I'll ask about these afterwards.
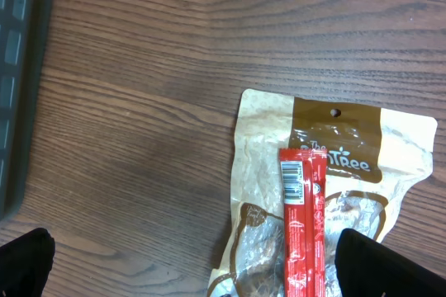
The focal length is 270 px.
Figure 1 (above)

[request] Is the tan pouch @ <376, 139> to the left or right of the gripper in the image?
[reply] right
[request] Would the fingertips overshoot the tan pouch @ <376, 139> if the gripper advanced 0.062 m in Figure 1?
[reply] no
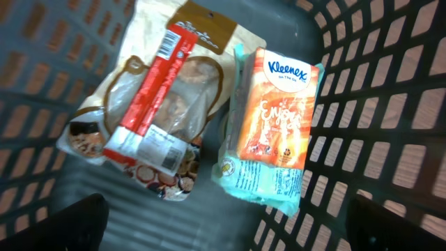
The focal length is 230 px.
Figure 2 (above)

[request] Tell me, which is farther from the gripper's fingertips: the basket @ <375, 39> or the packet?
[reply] the basket
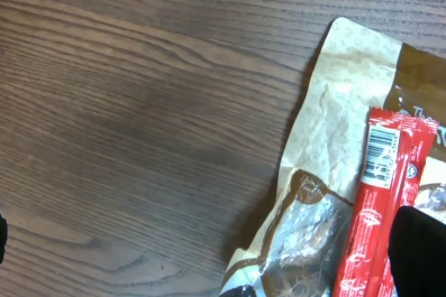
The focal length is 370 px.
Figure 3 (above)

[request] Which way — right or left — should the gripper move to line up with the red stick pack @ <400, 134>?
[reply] right
